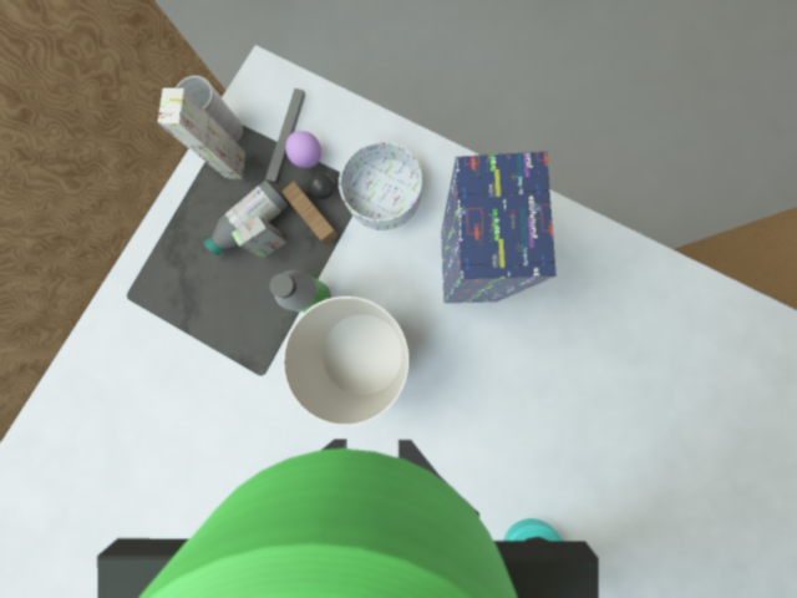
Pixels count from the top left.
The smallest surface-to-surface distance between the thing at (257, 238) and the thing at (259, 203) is 0.8cm.
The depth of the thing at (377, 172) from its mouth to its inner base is 4.5cm.
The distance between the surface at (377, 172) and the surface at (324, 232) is 14.0cm.
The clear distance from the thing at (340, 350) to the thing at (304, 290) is 2.0cm.
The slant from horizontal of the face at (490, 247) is 0°.
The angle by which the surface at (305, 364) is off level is 83°.
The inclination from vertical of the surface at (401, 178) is 90°.
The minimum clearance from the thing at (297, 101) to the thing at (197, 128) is 4.8cm.
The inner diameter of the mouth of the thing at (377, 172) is 12.3cm.
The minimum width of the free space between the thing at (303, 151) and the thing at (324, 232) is 2.8cm.
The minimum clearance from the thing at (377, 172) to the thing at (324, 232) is 3.9cm.
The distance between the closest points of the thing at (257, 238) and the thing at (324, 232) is 4.6cm.
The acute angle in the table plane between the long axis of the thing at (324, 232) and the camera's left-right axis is 51°.
